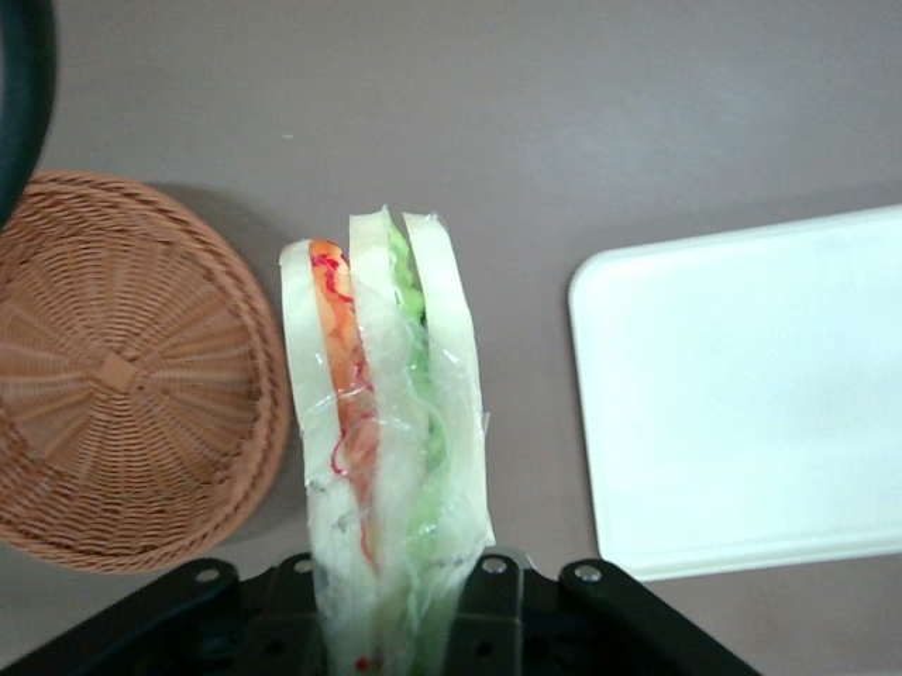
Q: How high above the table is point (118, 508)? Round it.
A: 2 centimeters
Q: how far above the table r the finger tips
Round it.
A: 26 centimeters
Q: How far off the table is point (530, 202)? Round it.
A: 0 centimeters
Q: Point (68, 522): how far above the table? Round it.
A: 3 centimeters
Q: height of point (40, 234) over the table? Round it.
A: 2 centimeters
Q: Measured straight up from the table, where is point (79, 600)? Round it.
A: 0 centimeters
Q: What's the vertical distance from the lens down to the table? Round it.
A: 41 centimeters
